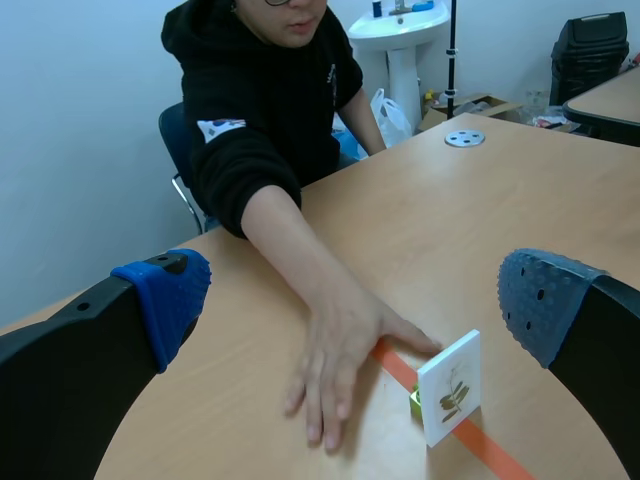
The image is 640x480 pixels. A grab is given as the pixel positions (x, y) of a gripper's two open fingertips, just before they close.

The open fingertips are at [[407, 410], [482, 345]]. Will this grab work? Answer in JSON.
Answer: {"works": true}

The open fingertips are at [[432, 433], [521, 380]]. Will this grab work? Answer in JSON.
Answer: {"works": false, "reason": "misses"}

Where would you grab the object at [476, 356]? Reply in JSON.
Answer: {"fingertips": [[408, 405], [488, 353]]}

